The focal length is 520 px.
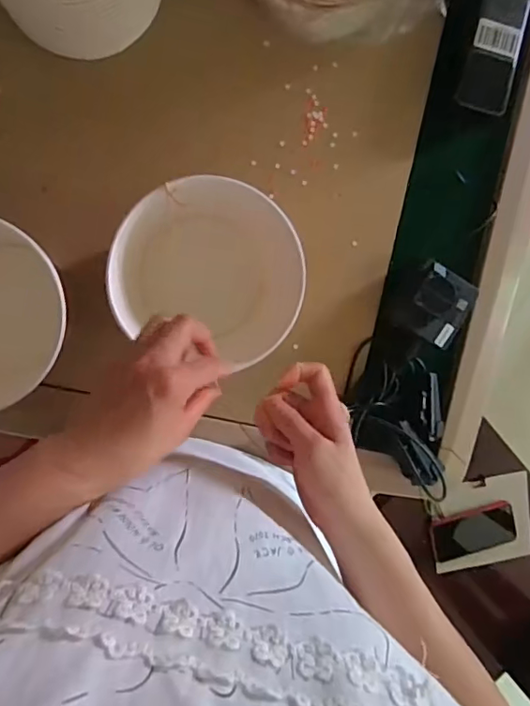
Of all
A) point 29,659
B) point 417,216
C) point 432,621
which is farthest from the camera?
point 417,216

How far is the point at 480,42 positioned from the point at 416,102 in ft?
0.271

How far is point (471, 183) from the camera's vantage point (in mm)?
572

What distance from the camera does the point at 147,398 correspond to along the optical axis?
0.332 m

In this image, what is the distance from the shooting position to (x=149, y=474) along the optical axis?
385 mm

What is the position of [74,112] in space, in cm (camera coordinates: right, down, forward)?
(-19.9, -25.2, 52.0)

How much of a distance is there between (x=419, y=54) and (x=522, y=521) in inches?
33.30

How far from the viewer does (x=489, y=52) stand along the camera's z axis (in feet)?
1.770

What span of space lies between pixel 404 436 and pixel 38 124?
0.512 metres

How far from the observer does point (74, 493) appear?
0.338m

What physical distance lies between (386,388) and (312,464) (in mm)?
244

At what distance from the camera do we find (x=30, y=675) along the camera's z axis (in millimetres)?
216

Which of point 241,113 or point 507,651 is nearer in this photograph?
point 241,113

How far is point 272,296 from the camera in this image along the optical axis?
1.751 ft

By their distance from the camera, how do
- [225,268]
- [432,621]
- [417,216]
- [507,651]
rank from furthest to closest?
[507,651] > [417,216] > [225,268] > [432,621]

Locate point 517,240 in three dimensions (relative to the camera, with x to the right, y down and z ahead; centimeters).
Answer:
(29.0, -13.2, 60.6)

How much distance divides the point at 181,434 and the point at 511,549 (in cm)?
89.7

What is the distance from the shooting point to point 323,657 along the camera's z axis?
0.268m

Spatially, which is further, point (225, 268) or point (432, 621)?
point (225, 268)

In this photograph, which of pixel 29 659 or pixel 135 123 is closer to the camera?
pixel 29 659

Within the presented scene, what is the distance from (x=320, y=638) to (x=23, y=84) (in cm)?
54.1

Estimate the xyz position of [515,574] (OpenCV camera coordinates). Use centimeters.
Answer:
(49.9, 43.7, 110.8)

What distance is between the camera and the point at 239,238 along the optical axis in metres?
0.509
